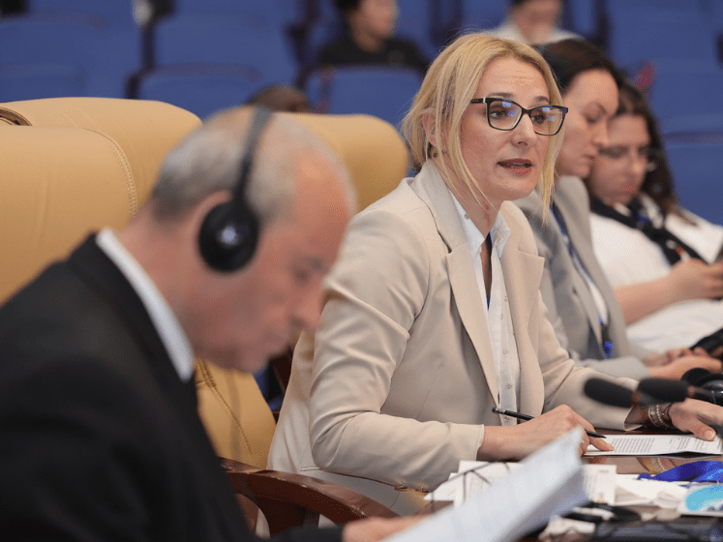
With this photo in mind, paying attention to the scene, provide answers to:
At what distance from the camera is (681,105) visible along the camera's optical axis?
898 centimetres

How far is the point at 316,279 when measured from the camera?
195cm

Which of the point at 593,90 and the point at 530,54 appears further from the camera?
the point at 593,90

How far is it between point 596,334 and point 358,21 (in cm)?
525

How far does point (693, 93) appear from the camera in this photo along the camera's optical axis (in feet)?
29.6

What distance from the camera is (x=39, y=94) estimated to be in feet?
24.7

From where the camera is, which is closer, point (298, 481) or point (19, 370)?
point (19, 370)

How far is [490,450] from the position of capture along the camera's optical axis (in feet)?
9.92

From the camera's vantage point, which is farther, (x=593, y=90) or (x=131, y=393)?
(x=593, y=90)

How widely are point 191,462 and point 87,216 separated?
1112 mm

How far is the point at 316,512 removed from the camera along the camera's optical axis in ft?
10.1

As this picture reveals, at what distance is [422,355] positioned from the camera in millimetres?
3303

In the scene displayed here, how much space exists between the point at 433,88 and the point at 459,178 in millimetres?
192

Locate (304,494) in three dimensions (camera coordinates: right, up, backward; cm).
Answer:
(-9, -36, -308)

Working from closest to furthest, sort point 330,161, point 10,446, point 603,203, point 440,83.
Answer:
point 10,446, point 330,161, point 440,83, point 603,203

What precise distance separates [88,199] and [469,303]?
2.71 feet

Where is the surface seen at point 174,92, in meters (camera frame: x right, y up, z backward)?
(-0.78, 0.74, -8.01)

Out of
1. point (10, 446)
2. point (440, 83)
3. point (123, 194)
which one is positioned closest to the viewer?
point (10, 446)

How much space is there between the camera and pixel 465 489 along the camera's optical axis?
2554 mm

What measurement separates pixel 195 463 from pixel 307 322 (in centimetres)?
23

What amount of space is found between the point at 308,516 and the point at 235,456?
1.73 ft

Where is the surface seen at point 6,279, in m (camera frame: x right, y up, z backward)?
(-0.48, -0.01, -2.59)

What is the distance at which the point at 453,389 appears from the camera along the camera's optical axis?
3.34 metres
